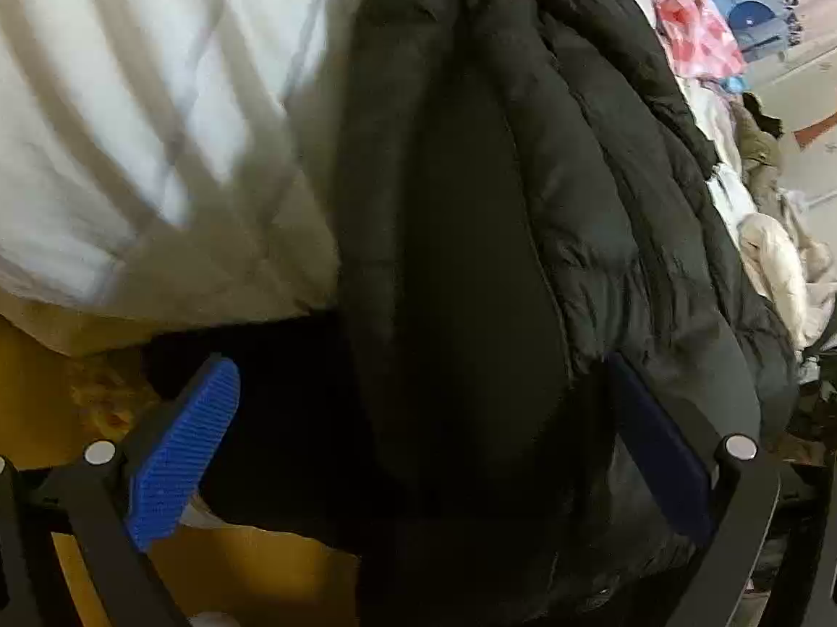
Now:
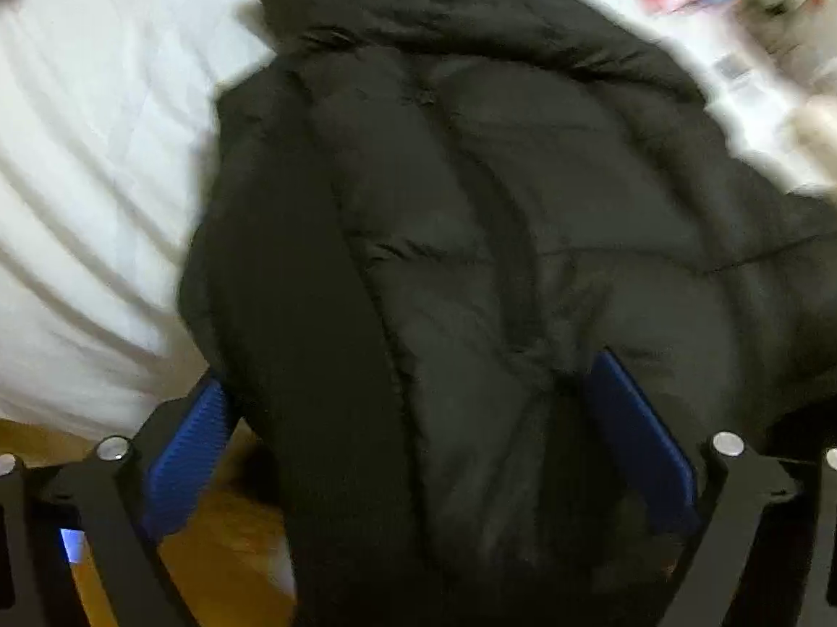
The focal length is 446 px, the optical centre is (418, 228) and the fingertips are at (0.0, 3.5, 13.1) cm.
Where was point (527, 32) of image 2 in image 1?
[637, 50]
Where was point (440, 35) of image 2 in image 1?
[579, 11]
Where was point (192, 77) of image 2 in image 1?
out of view
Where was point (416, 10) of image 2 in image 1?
out of view
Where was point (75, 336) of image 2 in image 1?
[64, 163]
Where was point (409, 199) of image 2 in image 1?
[590, 198]
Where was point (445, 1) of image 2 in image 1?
out of view
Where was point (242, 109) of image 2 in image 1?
out of view
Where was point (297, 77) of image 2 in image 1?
out of view
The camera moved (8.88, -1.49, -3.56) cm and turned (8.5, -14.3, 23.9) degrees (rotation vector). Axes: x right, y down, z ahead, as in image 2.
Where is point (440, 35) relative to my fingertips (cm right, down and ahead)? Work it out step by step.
Same point in image 1: (579, 11)
Lens distortion: large, but it has little effect on this depth
Without the rotation = (579, 11) rotated by (-8.5, 14.3, -23.9) degrees = (602, 0)
Shift in x = 602 − 440 = 162 px
Pixels from centre = 602 − 418 = 184 px
Depth = (focal length × move right − pixels from centre × move ahead) ÷ shift = (446 × 8.88 − 184 × (-3.56)) ÷ 162 = (3960.48 − (-655.04)) ÷ 162 = 4615.52 ÷ 162 = 28.5 cm
Right of the camera ≈ 1.5 cm
Down from the camera ≈ -13.2 cm
Offset = (right, down, depth) − fingertips = (1.5, -13.2, 28.5) − (0.0, 3.5, 13.1) = (1.5, -16.7, 15.4) cm
Would closing now pinch that exact spot? no
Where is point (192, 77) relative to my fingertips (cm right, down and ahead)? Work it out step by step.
Same point in image 1: out of view, so can't triangulate
Estimated depth ≈ 27.2 cm
Right of the camera ≈ -15.9 cm
Down from the camera ≈ -10.7 cm
Offset = (right, down, depth) − fingertips = (-15.9, -10.7, 27.2) − (0.0, 3.5, 13.1) = (-15.9, -14.2, 14.1) cm
Would closing now pinch that exact spot? no
